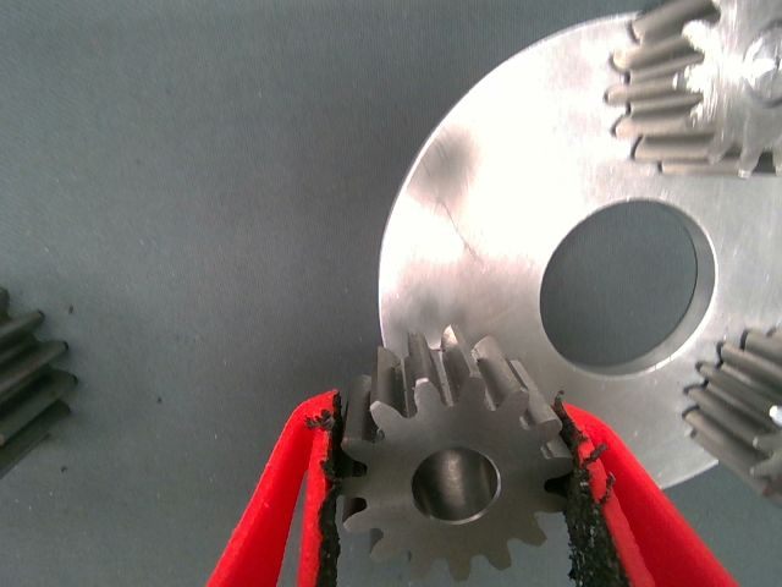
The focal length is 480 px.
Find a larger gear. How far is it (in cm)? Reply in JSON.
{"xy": [452, 428], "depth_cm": 8.0}
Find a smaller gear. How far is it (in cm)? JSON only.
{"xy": [734, 418], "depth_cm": 13.5}
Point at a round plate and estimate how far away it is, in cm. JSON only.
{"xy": [526, 159], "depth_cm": 12.5}
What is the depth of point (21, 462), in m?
0.142
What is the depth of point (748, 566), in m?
0.183
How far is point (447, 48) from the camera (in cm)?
12.2
